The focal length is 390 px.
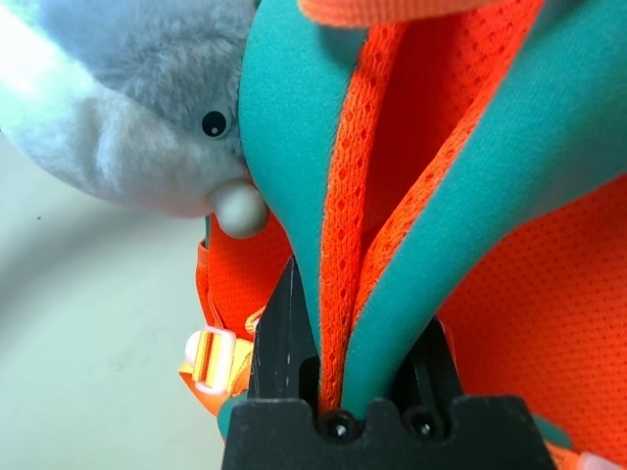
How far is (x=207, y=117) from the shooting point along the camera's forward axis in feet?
0.323

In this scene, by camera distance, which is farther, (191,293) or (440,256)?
(191,293)

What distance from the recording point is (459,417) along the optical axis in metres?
0.064

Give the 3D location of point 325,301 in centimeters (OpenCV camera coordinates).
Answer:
(0.4, 1.3, 7.6)

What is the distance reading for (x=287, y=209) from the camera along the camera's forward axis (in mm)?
81

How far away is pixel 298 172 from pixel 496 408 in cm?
5.6

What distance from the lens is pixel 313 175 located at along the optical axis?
0.245 feet

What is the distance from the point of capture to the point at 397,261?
0.070m

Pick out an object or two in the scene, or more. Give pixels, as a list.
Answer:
- backpack (392, 215)

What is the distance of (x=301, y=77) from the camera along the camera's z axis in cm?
7.3

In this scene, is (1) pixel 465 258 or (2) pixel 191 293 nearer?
(1) pixel 465 258

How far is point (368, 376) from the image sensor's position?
7.6 cm

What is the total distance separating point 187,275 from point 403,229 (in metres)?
0.328

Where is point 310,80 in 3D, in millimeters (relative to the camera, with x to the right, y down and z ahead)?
(1, -29, 72)

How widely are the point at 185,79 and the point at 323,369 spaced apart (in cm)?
7.5

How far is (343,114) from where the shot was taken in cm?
6.9

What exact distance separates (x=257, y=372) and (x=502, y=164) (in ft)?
0.202
